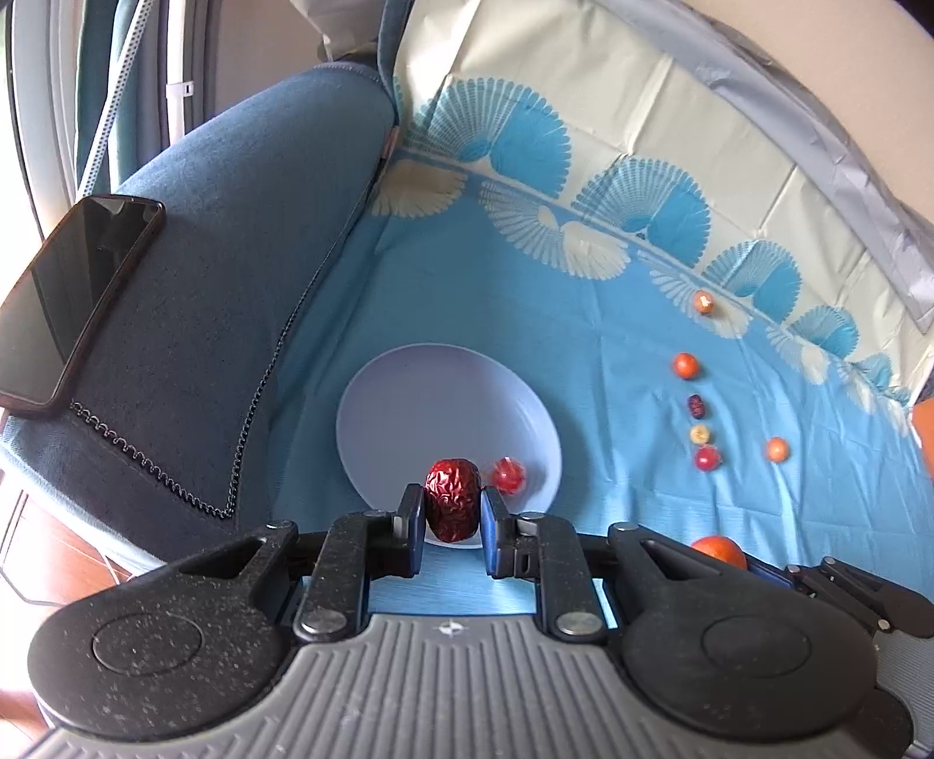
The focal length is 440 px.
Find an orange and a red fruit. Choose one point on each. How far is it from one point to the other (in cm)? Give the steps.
Orange: pixel (686, 365), depth ≈ 52.3 cm
Red fruit: pixel (452, 483), depth ≈ 14.0 cm
Gap in the image plane ≈ 31.7 cm
Depth gap = 52.3 - 14.0 = 38.3 cm
Total distance = √(gap in the image plane² + depth gap²) = √(31.7² + 38.3²) = 49.7 cm
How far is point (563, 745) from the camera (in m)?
0.036
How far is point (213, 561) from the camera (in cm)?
7.4
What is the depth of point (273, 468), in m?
0.299
